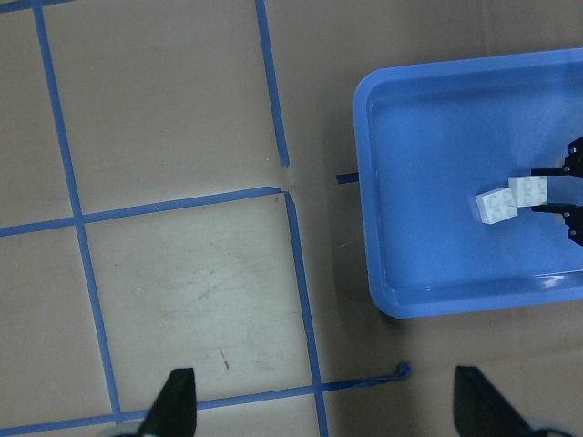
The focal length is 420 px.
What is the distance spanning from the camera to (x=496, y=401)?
119 mm

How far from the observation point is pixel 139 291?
48.8 cm

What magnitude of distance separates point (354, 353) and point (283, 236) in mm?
162

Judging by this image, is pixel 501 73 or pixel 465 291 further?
pixel 465 291

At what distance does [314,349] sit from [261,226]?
0.515ft

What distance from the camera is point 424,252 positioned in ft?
1.59

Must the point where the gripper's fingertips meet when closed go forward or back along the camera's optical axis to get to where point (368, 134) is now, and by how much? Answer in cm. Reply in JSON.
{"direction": "forward", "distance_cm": 28.3}

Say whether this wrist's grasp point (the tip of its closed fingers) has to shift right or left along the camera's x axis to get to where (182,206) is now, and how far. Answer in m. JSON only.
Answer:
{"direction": "left", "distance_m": 0.140}

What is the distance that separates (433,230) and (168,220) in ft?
0.99

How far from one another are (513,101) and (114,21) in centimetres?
45.0

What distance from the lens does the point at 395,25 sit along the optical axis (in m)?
0.46

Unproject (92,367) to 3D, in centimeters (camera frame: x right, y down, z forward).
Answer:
(-23.9, 17.6, 49.6)

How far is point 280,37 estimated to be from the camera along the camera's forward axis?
46.4 centimetres

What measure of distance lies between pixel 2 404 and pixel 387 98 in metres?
0.58

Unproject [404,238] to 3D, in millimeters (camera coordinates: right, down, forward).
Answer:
(125, 23, 482)

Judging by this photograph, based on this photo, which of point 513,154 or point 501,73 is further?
point 513,154

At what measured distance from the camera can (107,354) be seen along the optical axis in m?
0.49

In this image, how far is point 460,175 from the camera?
475mm

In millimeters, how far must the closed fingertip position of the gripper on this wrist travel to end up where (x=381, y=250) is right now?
330

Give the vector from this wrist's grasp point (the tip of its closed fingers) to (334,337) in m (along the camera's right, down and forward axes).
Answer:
(0.034, 0.081, 0.332)

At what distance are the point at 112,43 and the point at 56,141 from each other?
0.416 feet

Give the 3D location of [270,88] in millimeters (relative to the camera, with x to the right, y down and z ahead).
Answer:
(-28, -144, 468)

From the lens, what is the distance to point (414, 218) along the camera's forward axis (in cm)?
48.0

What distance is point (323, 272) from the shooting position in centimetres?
48.6
